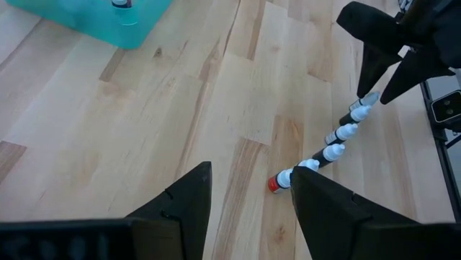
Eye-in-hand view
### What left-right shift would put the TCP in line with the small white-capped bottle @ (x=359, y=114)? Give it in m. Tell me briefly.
Maybe 0.156 m to the right.

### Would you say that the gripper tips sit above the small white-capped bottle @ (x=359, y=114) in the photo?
No.

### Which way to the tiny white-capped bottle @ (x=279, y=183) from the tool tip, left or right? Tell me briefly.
The tiny white-capped bottle @ (x=279, y=183)? right.

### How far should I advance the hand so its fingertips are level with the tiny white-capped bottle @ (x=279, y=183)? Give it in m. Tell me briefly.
About 0.115 m along the axis.

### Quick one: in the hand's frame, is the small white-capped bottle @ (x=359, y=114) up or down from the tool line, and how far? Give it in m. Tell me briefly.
Move 0.027 m down.

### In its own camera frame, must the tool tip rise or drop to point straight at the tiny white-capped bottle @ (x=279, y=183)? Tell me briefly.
Down from the camera's view.

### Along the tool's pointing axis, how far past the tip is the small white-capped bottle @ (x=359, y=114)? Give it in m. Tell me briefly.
I'd say 0.199 m.

